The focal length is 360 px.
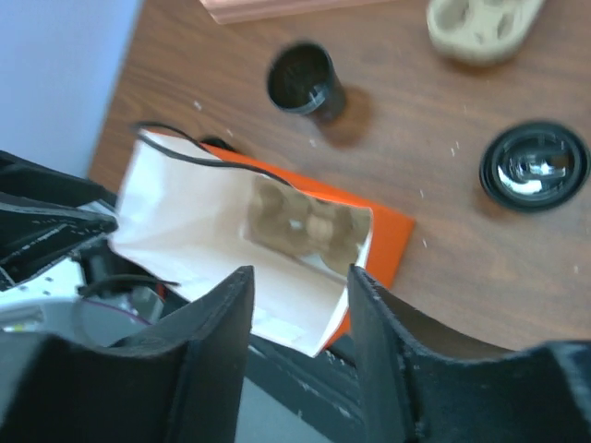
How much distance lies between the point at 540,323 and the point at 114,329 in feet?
2.312

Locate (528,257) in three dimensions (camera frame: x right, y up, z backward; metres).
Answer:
(0.265, -0.036, -0.422)

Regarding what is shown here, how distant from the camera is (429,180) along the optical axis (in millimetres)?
468

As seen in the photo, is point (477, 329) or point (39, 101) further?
point (39, 101)

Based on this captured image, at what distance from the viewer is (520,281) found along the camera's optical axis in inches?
16.73

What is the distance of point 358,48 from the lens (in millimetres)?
510

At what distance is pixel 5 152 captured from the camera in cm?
28.0

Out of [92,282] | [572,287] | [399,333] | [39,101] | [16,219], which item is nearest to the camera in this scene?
[399,333]

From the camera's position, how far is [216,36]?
0.613 m

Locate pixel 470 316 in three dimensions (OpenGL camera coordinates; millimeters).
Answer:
(207, -110, -446)

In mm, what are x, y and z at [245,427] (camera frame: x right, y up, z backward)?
(-91, -318, -571)

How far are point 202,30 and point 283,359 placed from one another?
566 mm

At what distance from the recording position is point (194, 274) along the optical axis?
36.1 centimetres

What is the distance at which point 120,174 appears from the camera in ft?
2.312

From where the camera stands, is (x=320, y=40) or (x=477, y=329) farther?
(x=320, y=40)

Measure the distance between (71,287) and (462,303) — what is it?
1.710 ft

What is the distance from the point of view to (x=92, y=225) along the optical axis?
27.8 centimetres

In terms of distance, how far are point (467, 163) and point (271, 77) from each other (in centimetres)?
27.0

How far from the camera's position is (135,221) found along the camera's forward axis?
335mm

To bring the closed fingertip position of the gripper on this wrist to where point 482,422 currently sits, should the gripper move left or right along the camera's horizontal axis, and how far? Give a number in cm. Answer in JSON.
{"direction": "right", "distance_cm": 2.4}

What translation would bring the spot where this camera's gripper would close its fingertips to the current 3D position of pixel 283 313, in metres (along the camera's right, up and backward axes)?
(-0.016, -0.060, -0.179)

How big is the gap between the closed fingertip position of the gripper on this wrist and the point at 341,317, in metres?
0.118

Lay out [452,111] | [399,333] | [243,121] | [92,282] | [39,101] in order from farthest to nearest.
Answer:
[39,101]
[243,121]
[92,282]
[452,111]
[399,333]

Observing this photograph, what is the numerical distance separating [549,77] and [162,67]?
609 mm

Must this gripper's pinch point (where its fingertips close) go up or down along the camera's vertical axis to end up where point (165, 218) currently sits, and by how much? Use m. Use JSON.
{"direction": "up", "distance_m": 0.027}

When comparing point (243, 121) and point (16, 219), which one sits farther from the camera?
point (243, 121)

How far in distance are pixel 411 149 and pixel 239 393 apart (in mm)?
426
